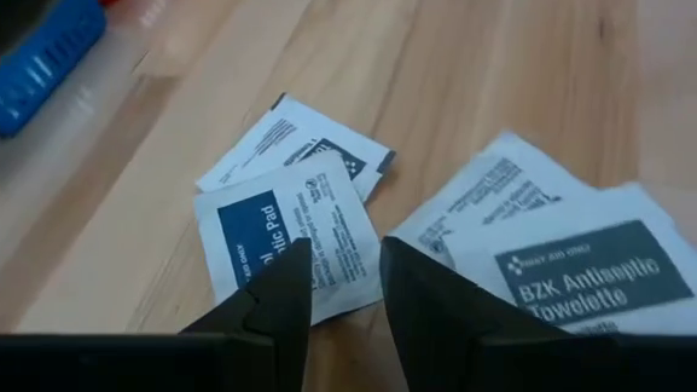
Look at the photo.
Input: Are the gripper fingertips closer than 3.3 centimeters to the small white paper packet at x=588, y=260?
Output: No
